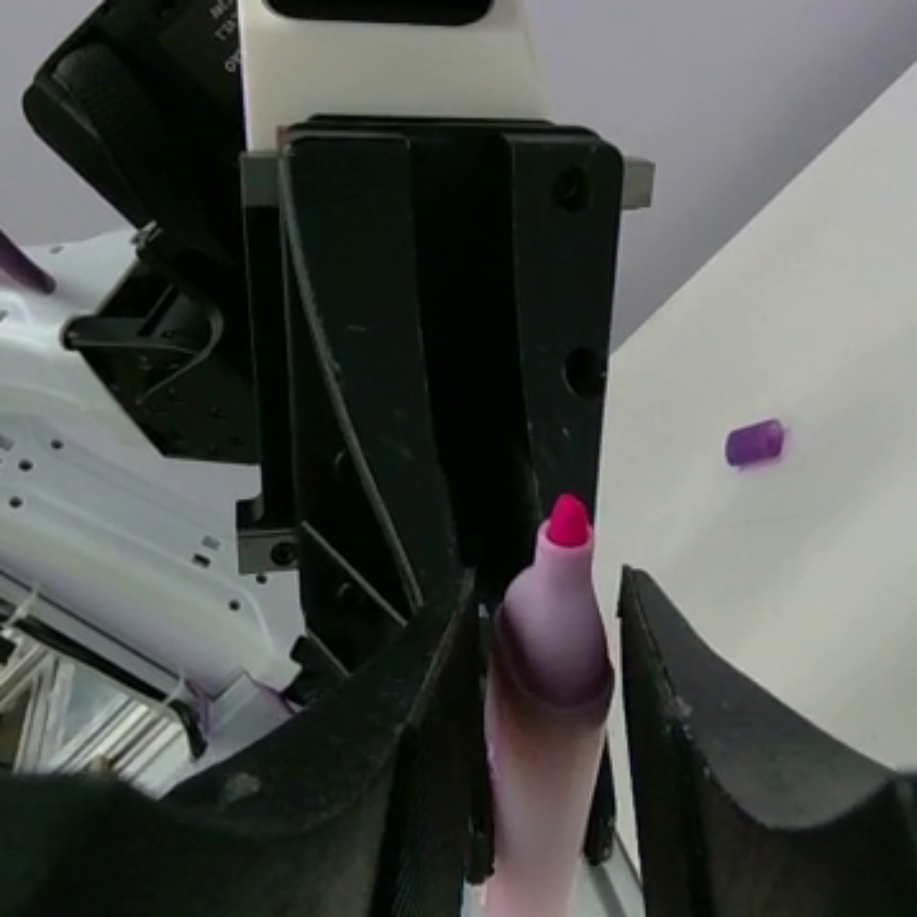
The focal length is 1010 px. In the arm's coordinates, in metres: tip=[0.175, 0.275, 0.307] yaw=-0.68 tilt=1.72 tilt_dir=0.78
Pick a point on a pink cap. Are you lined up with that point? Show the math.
Pink cap: at (569, 518)
Where the gripper would land if lowered vertically: right of the picture
Gap right in the picture ≈ 0.017 m (as if seen from straight overhead; perspective puts the point's pixel left of the landing spot)
Gap up in the picture ≈ -0.010 m
Picture right, in the arm's axes = (cos(yaw), sin(yaw)) = (cos(-0.68), sin(-0.68)) = (0.778, -0.629)
Picture up, in the arm's axes = (-sin(yaw), cos(yaw)) = (0.629, 0.778)
Move = gap right * picture right + gap up * picture up = 0.017 * (0.778, -0.629) + (-0.010) * (0.629, 0.778) = (0.007, -0.018) m
Goal = tip + move = (0.175, 0.275) + (0.007, -0.018) = (0.182, 0.257) m
Length of the move = sqrt(0.007^2 + (-0.018)^2) = 0.019 m
Lined up (within 0.02 m)? 0.019 < 0.02, so yes
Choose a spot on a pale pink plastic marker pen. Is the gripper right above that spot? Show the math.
Pale pink plastic marker pen: at (551, 669)
Where the gripper would land if lowered vertically: right of the picture
Gap right in the picture ≈ 0.004 m
Gap up in the picture ≈ -0.019 m
Picture right, in the arm's axes = (cos(yaw), sin(yaw)) = (cos(-0.68), sin(-0.68)) = (0.778, -0.629)
Picture up, in the arm's axes = (-sin(yaw), cos(yaw)) = (0.629, 0.778)
Move = gap right * picture right + gap up * picture up = 0.004 * (0.778, -0.629) + (-0.019) * (0.629, 0.778) = (-0.009, -0.017) m
Goal = tip + move = (0.175, 0.275) + (-0.009, -0.017) = (0.166, 0.258) m
Length of the move = sqrt((-0.009)^2 + (-0.017)^2) = 0.019 m
Lined up (within 0.02 m)? 0.019 < 0.02, so yes
